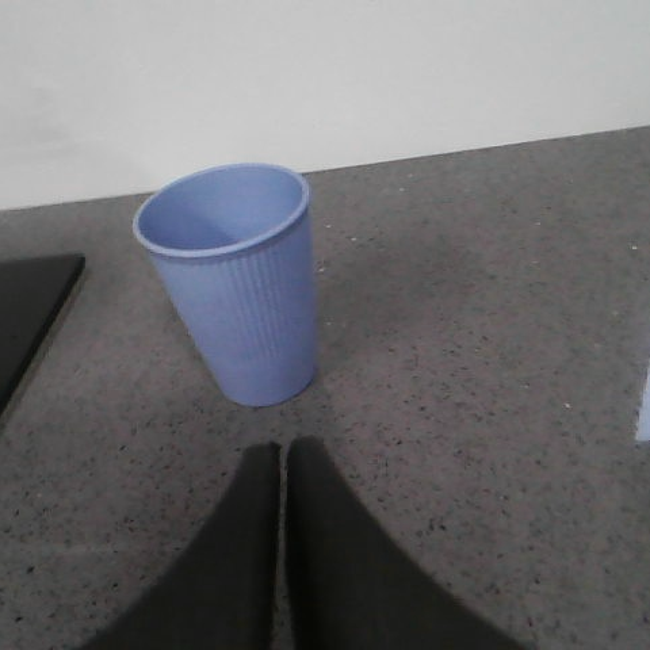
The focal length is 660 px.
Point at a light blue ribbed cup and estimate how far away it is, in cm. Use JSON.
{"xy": [224, 233], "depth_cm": 34.6}
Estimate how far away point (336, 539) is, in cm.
8.1
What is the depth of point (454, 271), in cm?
41.6
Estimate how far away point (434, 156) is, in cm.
53.7
